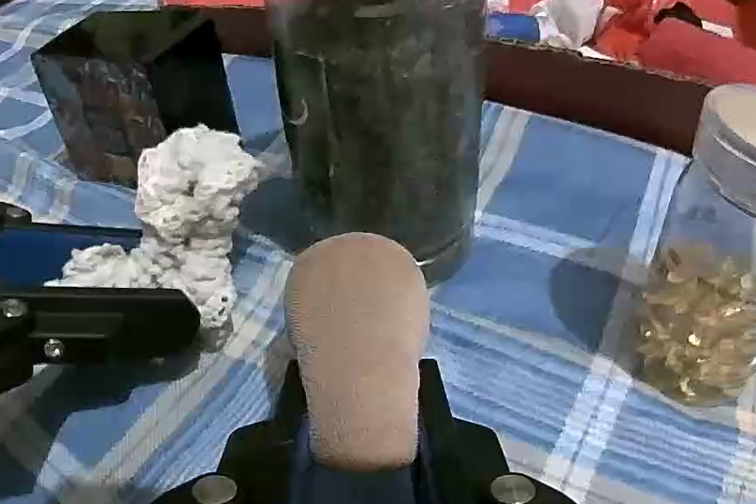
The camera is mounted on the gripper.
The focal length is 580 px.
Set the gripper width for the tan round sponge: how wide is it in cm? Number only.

2.4

